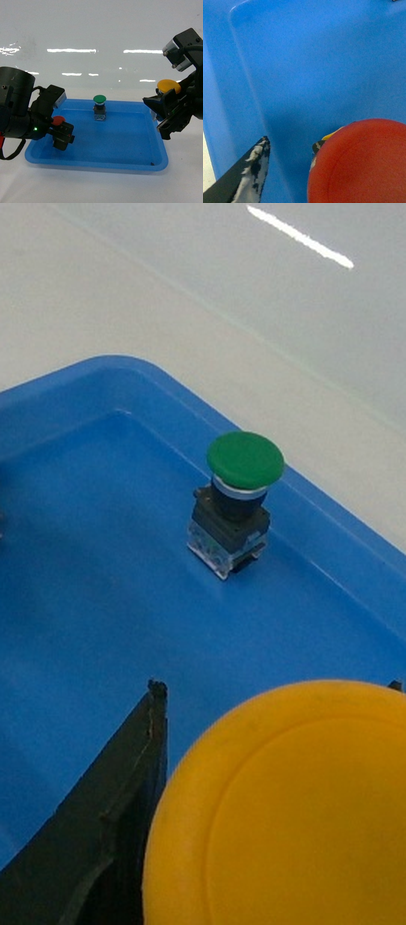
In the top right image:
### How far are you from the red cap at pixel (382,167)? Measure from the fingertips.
4.7 centimeters

